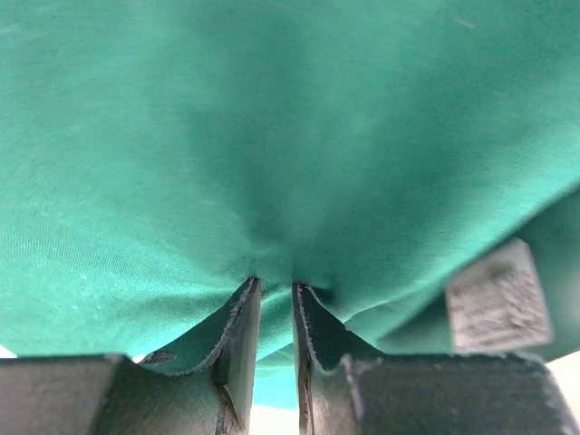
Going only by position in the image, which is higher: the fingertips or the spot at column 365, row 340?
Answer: the fingertips
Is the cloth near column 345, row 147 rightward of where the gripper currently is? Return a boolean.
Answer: true
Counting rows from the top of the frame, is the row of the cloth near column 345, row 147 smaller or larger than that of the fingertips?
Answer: smaller
